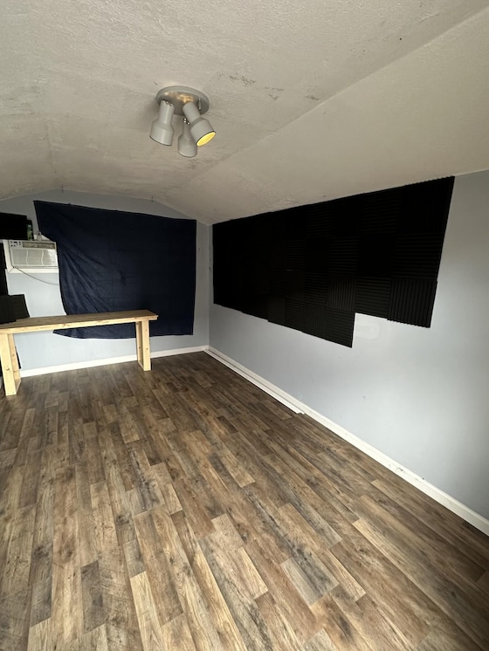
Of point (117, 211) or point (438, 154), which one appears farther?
point (117, 211)

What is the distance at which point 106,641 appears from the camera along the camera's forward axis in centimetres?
115

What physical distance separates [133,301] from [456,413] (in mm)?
3845

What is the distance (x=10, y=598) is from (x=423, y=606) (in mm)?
1875

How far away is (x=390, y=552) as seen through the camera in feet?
5.14

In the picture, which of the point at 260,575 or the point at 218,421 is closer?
the point at 260,575

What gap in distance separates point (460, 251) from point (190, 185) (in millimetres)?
2525

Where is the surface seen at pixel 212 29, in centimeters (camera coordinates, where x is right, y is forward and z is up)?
(-11, 98, 100)

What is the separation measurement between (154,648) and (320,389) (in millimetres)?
2078

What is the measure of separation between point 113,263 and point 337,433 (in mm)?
3415

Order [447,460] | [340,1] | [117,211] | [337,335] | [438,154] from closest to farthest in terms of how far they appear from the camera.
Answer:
[340,1] → [438,154] → [447,460] → [337,335] → [117,211]

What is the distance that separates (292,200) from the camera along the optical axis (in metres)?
2.75

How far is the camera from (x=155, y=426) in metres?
2.67

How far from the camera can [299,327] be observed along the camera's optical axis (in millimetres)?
2973

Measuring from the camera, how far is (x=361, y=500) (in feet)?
6.28

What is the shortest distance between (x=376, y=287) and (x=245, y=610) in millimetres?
2066

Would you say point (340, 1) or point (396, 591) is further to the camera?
point (396, 591)

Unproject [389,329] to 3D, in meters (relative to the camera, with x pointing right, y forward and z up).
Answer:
(1.07, 2.16, -0.03)

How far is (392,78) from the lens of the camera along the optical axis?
1.18 m

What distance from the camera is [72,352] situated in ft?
12.8

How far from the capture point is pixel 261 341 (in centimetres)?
359

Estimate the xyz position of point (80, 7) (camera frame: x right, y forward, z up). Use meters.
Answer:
(-0.50, 0.88, 0.96)

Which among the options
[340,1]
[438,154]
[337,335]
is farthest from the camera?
[337,335]
